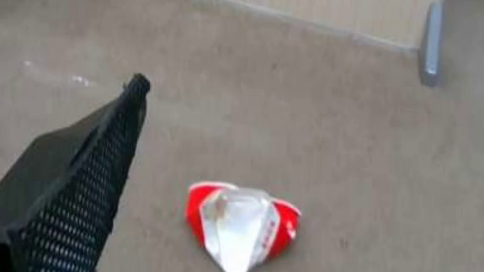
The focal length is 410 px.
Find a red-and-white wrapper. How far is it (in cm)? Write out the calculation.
Position in the image: (245, 227)
Edges: (188, 221), (289, 242)
Size in pixels = √((289 - 188)² + (242 - 221)²) = 103 px
True size ≈ 14.0 cm
Distance = focal length × true size / size in pixels = 410 × 14.0 / 103 = 55.7 cm
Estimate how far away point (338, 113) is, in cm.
85.1
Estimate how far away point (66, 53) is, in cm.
84.2
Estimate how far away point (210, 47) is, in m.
0.955
